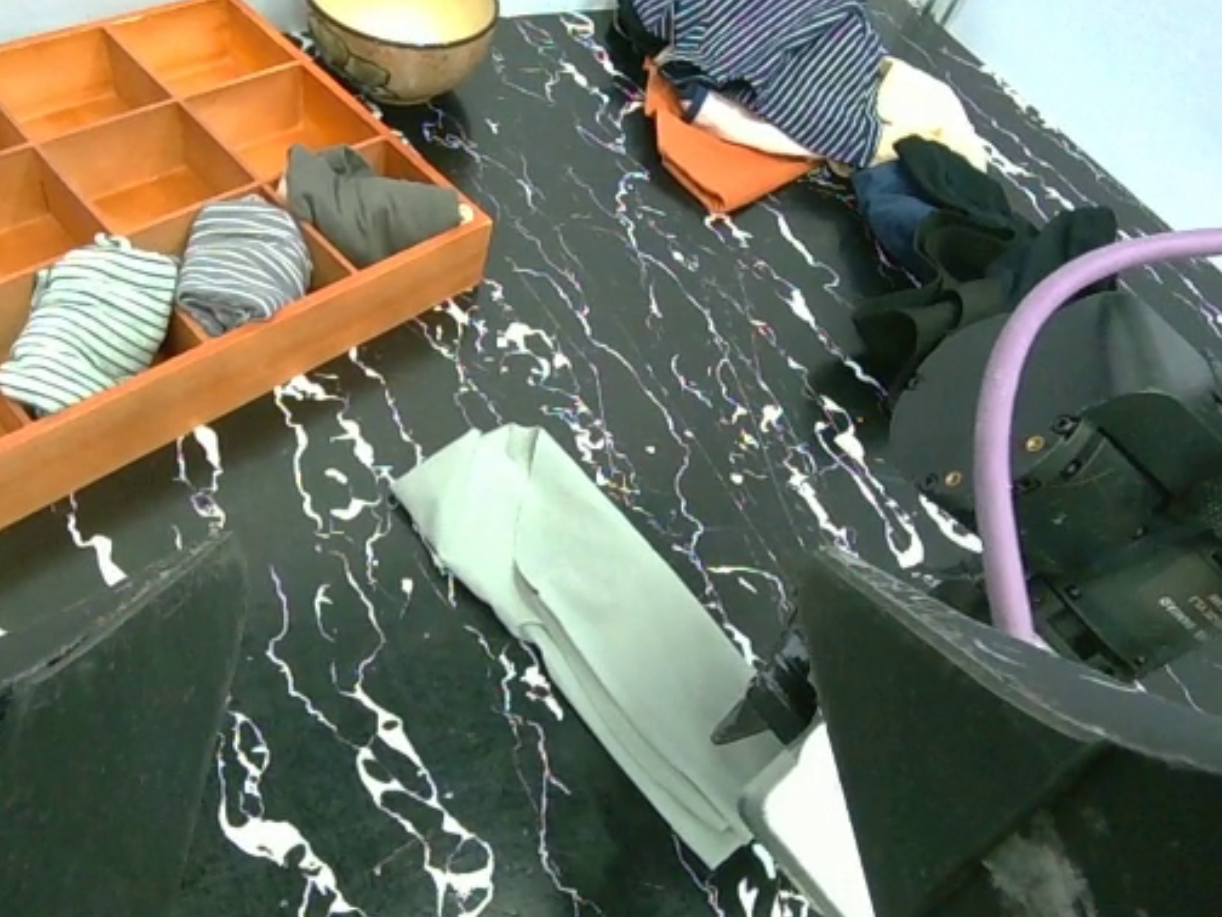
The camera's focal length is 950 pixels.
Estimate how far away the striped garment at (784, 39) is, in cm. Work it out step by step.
Physical size ≈ 16.6 cm
Opposite edges: (653, 33), (878, 44)
Apparent size = sqrt((878 - 653)^2 + (44 - 33)^2) = 225 px
Depth = focal length * physical size / apparent size = 950 * 16.6 / 225 = 70.1 cm
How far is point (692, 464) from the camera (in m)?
0.51
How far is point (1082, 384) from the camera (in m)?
0.23
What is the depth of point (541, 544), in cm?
45.5
